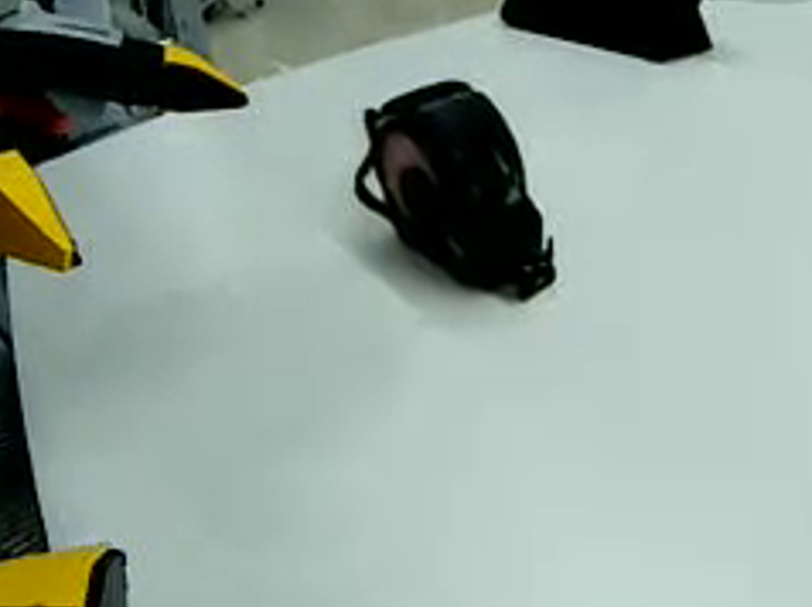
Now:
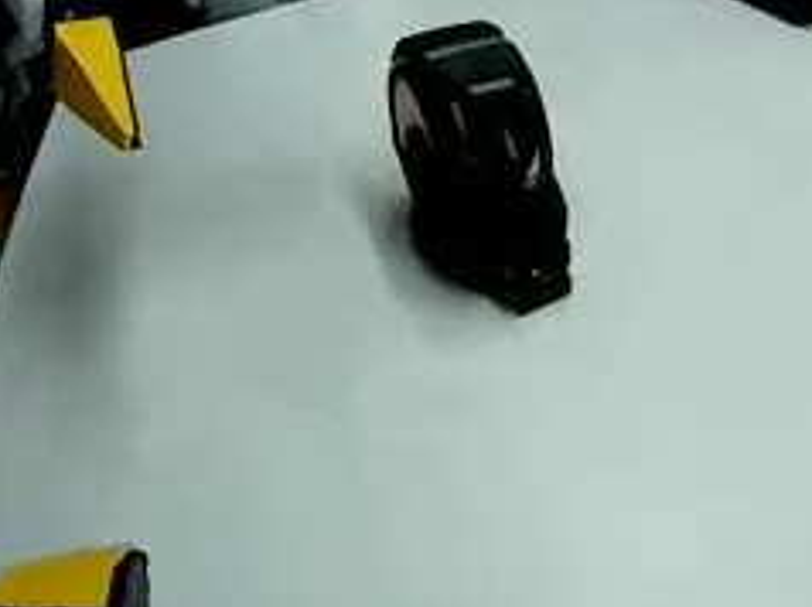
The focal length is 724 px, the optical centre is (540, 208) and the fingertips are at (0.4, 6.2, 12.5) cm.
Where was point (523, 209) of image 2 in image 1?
[510, 219]
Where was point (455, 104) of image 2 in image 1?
[452, 143]
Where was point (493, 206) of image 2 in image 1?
[486, 219]
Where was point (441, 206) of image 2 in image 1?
[445, 227]
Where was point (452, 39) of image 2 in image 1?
[432, 96]
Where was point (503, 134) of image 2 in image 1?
[495, 159]
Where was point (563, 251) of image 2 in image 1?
[545, 248]
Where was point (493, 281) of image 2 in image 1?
[494, 277]
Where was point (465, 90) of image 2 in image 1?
[459, 131]
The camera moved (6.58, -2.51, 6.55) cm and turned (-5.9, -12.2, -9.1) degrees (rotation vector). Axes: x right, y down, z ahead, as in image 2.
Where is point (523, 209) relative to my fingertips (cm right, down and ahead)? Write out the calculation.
In image 1: (510, 219)
Lens distortion: small
With the camera's turn undone = (510, 219) rotated by (5.9, 12.2, 9.1) degrees = (670, 151)
Parallax in x = 670 − 523 = 147 px
Pixels from centre = 670 − 540 = 130 px
Depth = (focal length × move right − pixels from centre × move ahead) ÷ parallax = (724 × 6.58 − 130 × 6.55) ÷ 147 = (4763.92 − 851.5) ÷ 147 = 3912.42 ÷ 147 = 26.6 cm
Right of the camera = (x − centre x) × depth ÷ focal length = (523 − 540) × 26.6 ÷ 724 = -0.6 cm
Down from the camera = (y − centre y) × depth ÷ focal length = (209 − 208) × 26.6 ÷ 724 = 0.0 cm
From the fingertips = (right, down, depth) − fingertips = (-0.6, 0.0, 26.6) − (0.4, 6.2, 12.5) = (-1.0, -6.2, 14.1) cm
Between the fingers? no
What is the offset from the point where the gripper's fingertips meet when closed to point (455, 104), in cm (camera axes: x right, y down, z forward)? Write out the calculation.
In image 1: (452, 143)
Lens distortion: small
With the camera's turn undone = (452, 143) rotated by (5.9, 12.2, 9.1) degrees = (624, 66)
Parallax in x = 624 − 455 = 169 px
Pixels from centre = 624 − 540 = 84 px
Depth = (focal length × move right − pixels from centre × move ahead) ÷ parallax = (724 × 6.58 − 84 × 6.55) ÷ 169 = (4763.92 − 550.2) ÷ 169 = 4213.72 ÷ 169 = 24.9 cm
Right of the camera = (x − centre x) × depth ÷ focal length = (455 − 540) × 24.9 ÷ 724 = -2.9 cm
Down from the camera = (y − centre y) × depth ÷ focal length = (104 − 208) × 24.9 ÷ 724 = -3.6 cm
From the fingertips = (right, down, depth) − fingertips = (-2.9, -3.6, 24.9) − (0.4, 6.2, 12.5) = (-3.3, -9.8, 12.4) cm
Between the fingers? no
